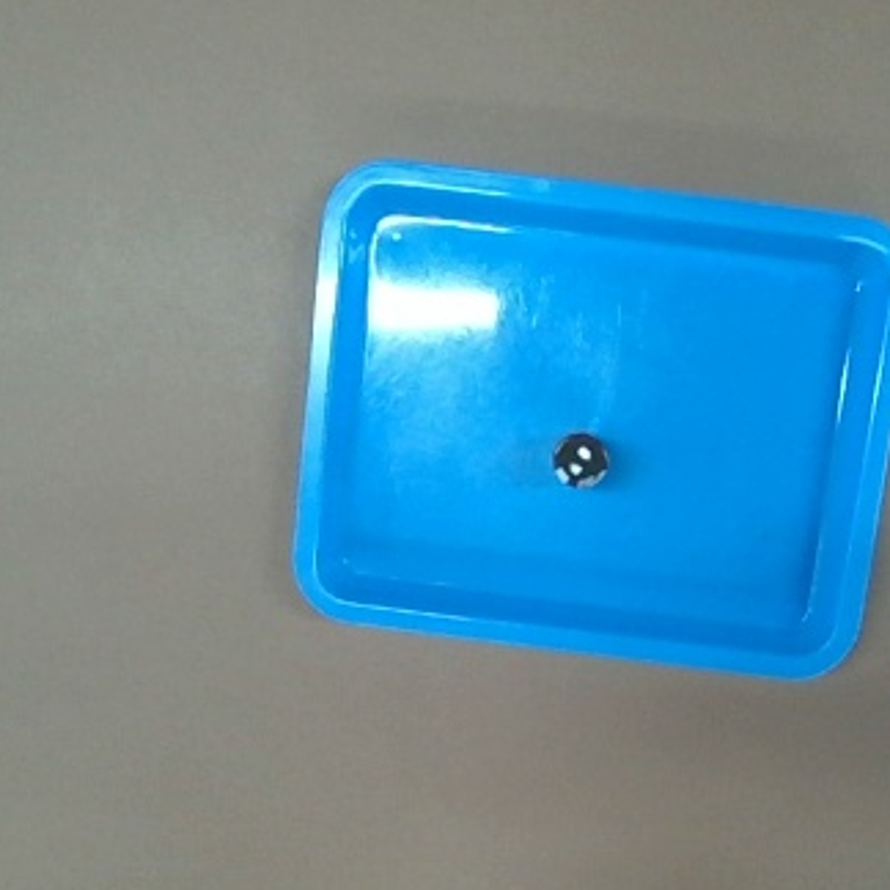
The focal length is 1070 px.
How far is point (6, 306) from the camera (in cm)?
63.2
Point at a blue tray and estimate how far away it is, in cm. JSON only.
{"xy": [498, 314], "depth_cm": 62.5}
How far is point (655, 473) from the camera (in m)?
0.638
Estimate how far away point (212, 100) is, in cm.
61.0
